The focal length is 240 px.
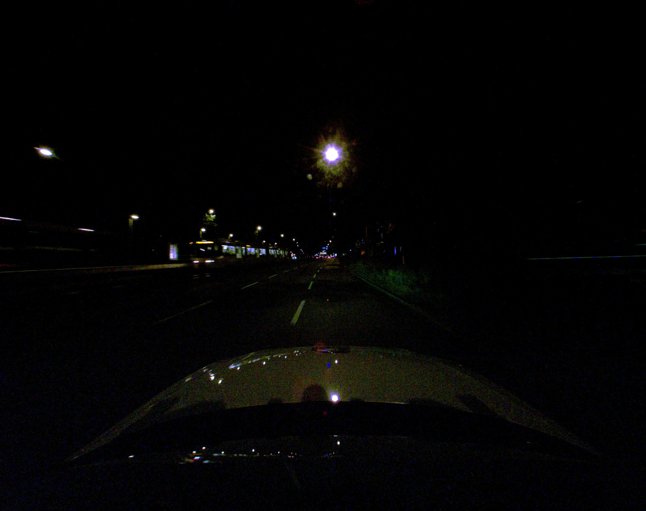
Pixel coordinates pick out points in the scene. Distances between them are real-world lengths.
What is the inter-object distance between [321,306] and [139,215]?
39.2 m

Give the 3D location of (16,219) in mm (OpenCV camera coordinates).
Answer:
(-15514, -1690, 12056)

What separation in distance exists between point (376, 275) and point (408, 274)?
248 centimetres

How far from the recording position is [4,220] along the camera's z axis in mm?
12139

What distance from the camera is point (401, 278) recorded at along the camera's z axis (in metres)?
10.6

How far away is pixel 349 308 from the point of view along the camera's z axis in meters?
7.06

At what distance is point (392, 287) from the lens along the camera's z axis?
9.84 meters

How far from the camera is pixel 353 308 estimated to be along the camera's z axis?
7.03 metres

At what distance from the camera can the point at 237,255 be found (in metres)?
30.7

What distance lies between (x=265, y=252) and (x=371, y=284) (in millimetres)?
34221

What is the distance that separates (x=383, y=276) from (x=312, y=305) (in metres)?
6.25

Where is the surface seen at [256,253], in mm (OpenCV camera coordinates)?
(-11233, -97, 38396)

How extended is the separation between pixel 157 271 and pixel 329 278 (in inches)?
645

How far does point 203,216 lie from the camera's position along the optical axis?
4845 cm

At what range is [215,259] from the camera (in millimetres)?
25689

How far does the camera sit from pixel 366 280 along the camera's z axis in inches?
552

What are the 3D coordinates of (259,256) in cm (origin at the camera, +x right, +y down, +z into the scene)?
(-1118, 35, 3950)
